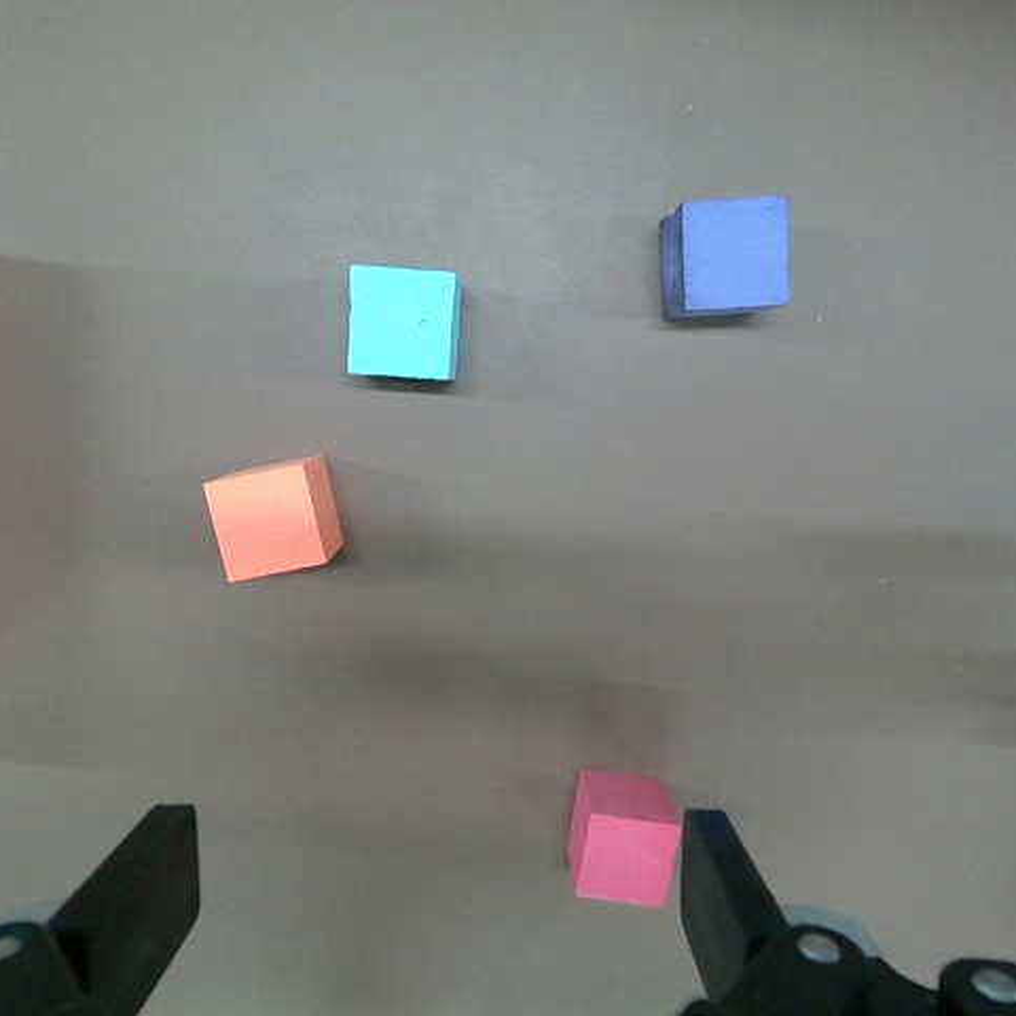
the light-blue cube at pixel (401, 322) aperture needed (centimetres) ... 5.9
camera range to the light-blue cube at pixel (401, 322) (centimetres) ... 45.3
